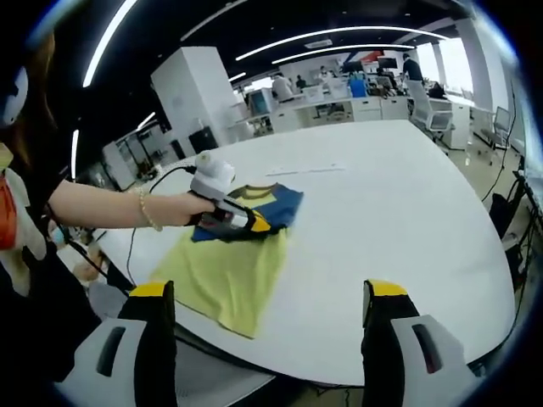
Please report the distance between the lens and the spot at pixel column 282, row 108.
89.4in
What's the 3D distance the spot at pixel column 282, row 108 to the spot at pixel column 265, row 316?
99.9in
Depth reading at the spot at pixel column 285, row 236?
15.4in
